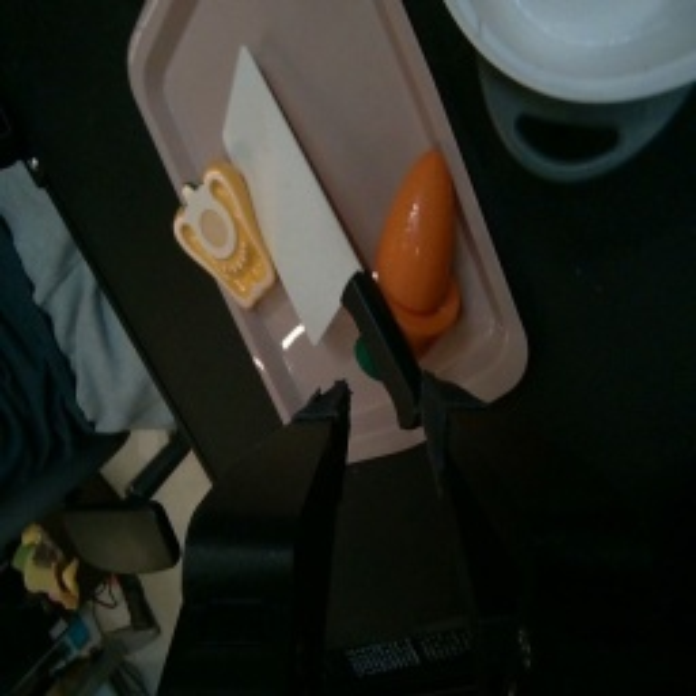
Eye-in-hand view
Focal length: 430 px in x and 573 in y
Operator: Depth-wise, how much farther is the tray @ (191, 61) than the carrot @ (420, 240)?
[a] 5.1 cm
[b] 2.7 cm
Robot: a
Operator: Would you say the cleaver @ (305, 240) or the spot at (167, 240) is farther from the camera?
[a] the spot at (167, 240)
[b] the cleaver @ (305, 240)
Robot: a
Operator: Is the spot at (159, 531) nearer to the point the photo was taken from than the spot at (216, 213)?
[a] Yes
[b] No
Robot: b
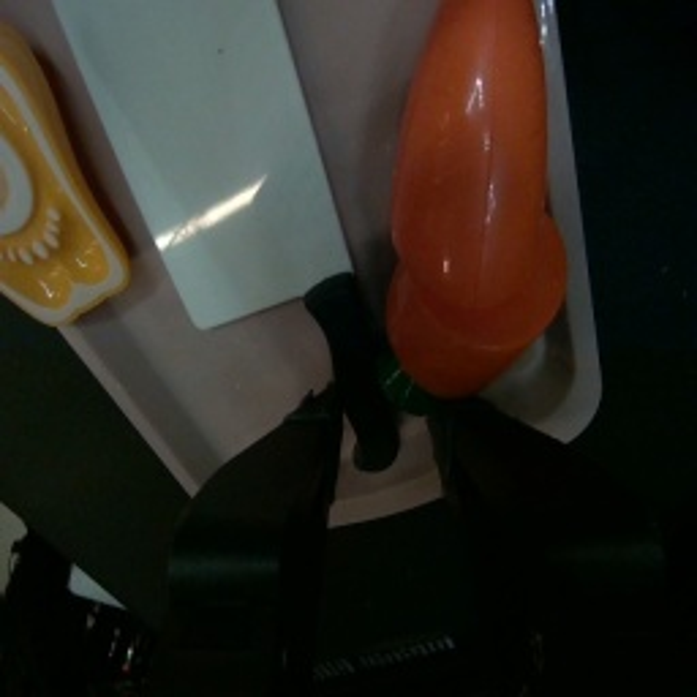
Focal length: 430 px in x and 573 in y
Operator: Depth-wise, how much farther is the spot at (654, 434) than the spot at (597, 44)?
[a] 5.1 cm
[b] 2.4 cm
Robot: a
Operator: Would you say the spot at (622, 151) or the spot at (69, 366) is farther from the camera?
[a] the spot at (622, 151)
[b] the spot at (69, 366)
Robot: b
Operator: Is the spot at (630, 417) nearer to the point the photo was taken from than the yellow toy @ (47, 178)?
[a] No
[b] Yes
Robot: a
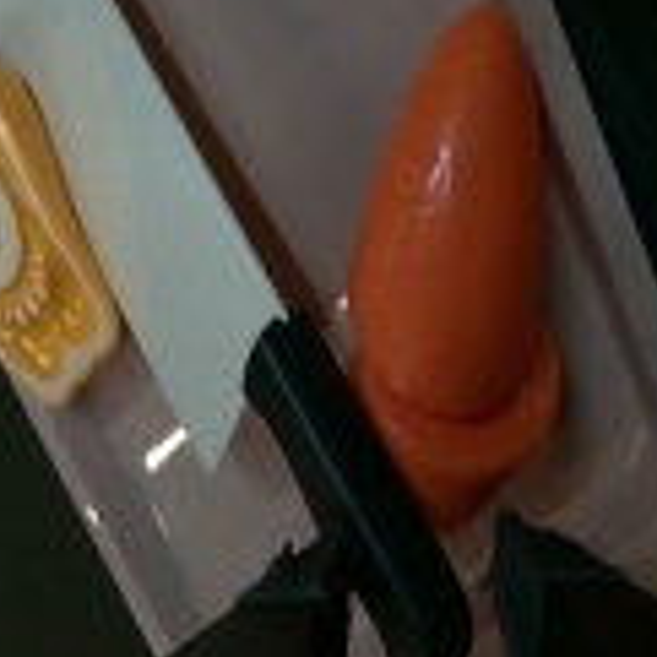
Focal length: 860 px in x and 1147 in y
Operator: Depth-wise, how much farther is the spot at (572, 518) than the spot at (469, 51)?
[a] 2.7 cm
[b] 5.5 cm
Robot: a
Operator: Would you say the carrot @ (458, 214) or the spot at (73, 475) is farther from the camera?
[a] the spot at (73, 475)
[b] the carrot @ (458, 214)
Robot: a
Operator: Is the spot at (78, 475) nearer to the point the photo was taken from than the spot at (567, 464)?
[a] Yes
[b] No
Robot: b
